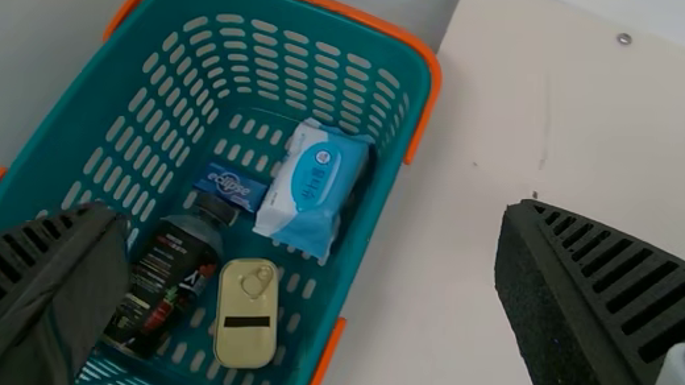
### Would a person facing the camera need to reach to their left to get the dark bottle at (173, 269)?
no

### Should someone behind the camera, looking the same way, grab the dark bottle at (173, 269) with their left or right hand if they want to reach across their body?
right

